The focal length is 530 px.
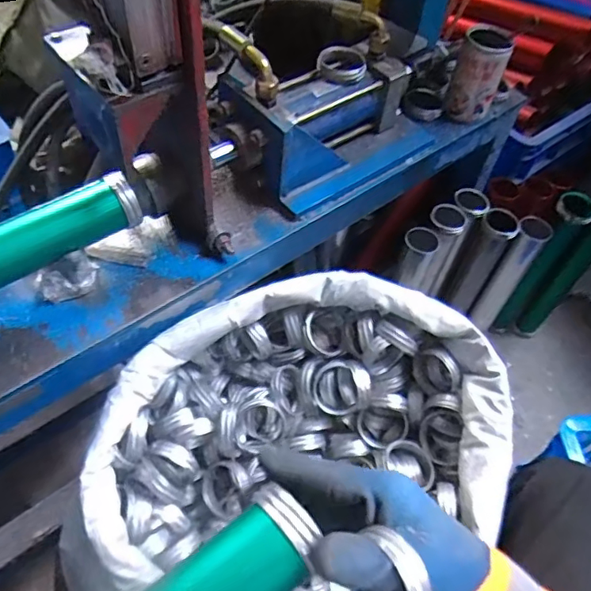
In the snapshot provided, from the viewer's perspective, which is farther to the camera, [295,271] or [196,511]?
[295,271]

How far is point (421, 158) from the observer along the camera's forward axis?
0.71 meters

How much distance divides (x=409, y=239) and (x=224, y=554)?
2.048 ft

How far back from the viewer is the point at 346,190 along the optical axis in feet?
2.13

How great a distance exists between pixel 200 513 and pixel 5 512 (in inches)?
18.44

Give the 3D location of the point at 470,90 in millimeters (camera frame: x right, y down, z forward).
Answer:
(237, -277, 714)

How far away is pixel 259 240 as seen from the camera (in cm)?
59.9

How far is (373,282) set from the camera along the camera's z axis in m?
0.58

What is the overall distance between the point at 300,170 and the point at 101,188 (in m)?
0.22

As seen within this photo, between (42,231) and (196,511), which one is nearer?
(42,231)

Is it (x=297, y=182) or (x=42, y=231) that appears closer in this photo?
(x=42, y=231)

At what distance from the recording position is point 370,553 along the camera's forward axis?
29.5 cm

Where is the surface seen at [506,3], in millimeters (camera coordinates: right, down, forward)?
(355, -491, 889)

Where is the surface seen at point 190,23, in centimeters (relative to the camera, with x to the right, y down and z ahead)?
(-7.7, -20.1, 39.0)

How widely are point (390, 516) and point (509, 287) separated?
0.75m

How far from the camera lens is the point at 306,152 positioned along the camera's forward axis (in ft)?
1.94

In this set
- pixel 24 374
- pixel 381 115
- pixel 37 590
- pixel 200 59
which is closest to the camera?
pixel 200 59

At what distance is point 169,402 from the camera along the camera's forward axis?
567 mm

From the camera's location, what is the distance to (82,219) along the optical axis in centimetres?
51.6

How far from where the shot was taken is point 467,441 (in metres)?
0.53

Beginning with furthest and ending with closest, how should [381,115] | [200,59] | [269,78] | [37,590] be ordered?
1. [37,590]
2. [381,115]
3. [269,78]
4. [200,59]

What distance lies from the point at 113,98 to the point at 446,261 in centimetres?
63.5

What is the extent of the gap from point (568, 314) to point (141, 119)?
1019mm
